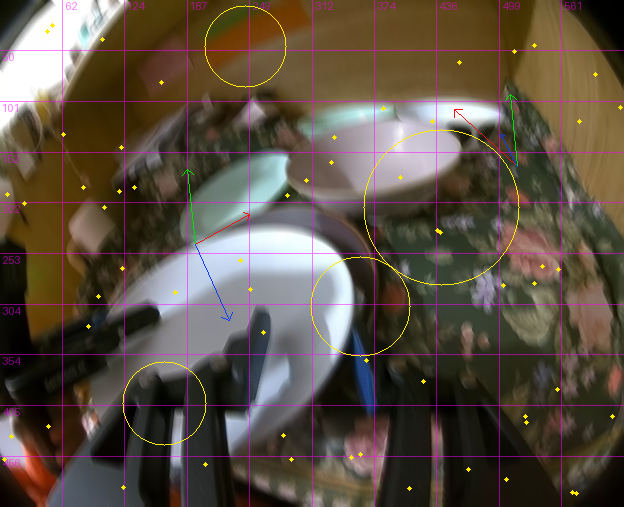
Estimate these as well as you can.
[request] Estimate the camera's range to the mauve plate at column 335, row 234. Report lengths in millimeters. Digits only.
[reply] 178
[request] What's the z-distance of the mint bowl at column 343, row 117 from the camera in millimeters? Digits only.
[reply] 349
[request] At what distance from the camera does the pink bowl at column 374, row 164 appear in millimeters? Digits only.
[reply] 240
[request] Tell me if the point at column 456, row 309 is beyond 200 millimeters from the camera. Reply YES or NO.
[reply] NO
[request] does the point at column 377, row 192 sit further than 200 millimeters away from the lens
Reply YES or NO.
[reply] NO
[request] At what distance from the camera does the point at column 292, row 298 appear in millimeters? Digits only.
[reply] 141
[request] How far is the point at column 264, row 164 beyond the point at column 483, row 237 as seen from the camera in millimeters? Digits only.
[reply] 209
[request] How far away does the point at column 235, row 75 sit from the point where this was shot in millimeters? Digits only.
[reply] 337
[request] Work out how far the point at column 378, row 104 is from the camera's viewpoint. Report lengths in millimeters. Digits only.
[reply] 337
